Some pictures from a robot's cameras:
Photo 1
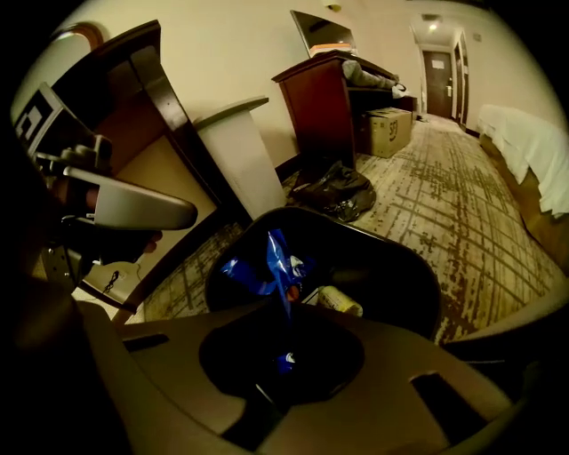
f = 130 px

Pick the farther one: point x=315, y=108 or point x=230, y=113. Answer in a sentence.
Of the two, point x=315, y=108 and point x=230, y=113, the farther is point x=315, y=108.
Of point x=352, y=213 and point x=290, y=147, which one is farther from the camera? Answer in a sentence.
Comparing how far point x=290, y=147 and point x=352, y=213 are from the camera, the farther is point x=290, y=147.
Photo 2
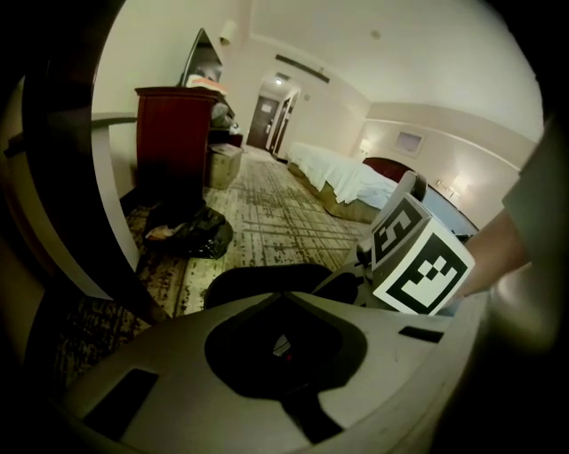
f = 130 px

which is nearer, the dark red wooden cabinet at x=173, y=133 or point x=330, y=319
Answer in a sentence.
Weighing the dark red wooden cabinet at x=173, y=133 against point x=330, y=319 for camera distance, the nearer is point x=330, y=319.
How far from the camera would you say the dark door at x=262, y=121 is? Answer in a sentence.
The dark door at x=262, y=121 lies at roughly 392 cm from the camera.
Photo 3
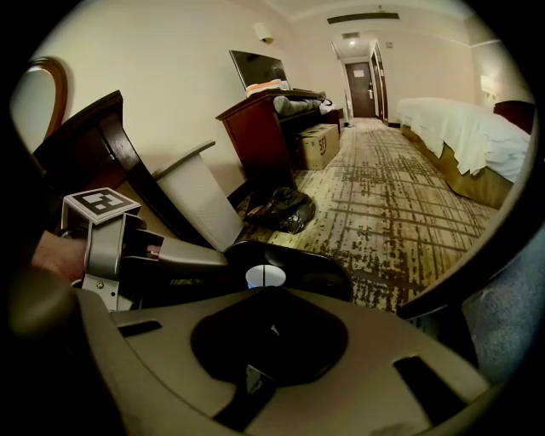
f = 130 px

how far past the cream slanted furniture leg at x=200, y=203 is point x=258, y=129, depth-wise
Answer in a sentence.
The extra depth of point x=258, y=129 over the cream slanted furniture leg at x=200, y=203 is 15 cm.
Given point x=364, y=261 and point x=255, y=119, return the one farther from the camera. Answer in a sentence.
As for point x=364, y=261 and point x=255, y=119, the farther away is point x=255, y=119.
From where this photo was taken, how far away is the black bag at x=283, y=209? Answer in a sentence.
The range from the camera to the black bag at x=283, y=209 is 63 cm.
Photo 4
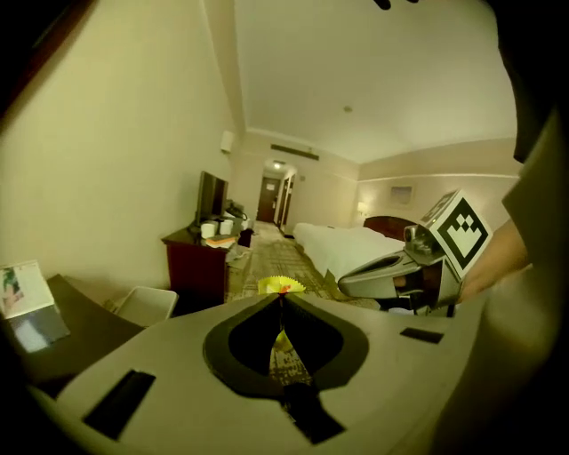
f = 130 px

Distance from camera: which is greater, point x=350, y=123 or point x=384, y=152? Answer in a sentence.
Out of point x=350, y=123 and point x=384, y=152, the one further from the camera is point x=384, y=152.
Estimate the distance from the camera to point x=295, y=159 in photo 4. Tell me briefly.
The depth of point x=295, y=159 in photo 4 is 357 cm.
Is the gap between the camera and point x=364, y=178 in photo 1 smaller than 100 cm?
Yes.
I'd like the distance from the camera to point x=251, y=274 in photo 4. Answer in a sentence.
Relative to the camera, point x=251, y=274 in photo 4 sits at a depth of 169 cm.
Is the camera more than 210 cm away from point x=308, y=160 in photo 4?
Yes.
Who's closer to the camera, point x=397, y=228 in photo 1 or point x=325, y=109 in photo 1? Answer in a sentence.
Point x=397, y=228 in photo 1 and point x=325, y=109 in photo 1 differ in depth, and the closer of them is point x=397, y=228 in photo 1.
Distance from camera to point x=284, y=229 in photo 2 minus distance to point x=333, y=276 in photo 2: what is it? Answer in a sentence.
Relative to the camera, point x=284, y=229 in photo 2 is deeper than point x=333, y=276 in photo 2 by 75 cm.
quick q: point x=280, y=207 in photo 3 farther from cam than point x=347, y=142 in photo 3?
No.
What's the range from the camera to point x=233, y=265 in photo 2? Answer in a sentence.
The estimated depth of point x=233, y=265 in photo 2 from the camera is 58 cm.
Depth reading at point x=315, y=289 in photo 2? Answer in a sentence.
The camera sees point x=315, y=289 in photo 2 at a depth of 20 cm.
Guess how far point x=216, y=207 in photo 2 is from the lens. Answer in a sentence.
Point x=216, y=207 in photo 2 lies at roughly 88 cm from the camera.
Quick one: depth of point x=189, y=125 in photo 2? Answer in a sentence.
Point x=189, y=125 in photo 2 has a depth from the camera of 49 cm.
